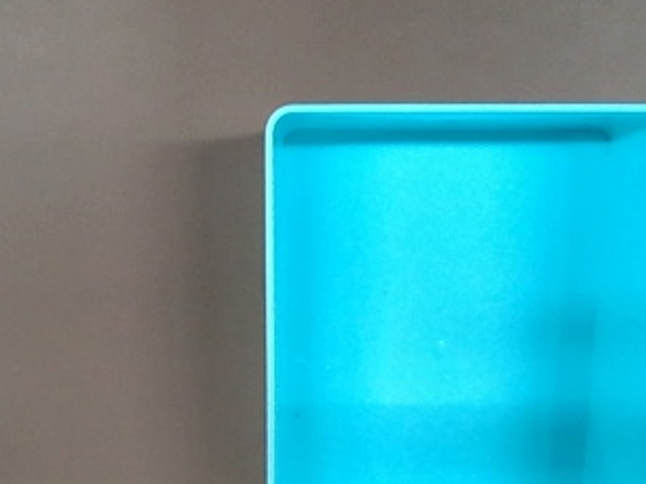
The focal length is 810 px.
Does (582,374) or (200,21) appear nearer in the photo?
(200,21)

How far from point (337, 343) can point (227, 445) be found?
10.7 cm

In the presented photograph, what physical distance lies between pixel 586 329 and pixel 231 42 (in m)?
0.307

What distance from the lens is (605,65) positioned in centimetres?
54.2

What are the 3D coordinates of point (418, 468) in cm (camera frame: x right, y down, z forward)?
(6.8, 16.2, 56.9)

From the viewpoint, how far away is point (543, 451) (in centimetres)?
57.1

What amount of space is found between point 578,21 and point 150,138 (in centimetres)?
28.5

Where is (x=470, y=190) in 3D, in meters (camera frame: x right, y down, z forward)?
(0.096, -0.033, 0.547)

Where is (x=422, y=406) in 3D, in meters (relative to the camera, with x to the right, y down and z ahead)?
(0.069, 0.116, 0.563)

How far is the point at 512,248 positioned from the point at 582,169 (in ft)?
0.224

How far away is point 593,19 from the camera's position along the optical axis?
53.8 cm

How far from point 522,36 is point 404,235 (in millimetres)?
147

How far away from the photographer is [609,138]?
54.6cm

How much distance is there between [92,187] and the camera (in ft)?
1.744

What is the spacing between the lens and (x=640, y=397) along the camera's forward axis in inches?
19.92

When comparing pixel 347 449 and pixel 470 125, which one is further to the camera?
pixel 347 449

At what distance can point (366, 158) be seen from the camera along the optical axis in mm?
540

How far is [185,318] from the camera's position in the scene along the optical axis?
54.6cm

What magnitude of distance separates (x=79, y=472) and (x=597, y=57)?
17.73 inches

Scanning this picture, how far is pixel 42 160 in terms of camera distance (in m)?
0.527

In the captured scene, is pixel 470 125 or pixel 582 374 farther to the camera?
pixel 582 374
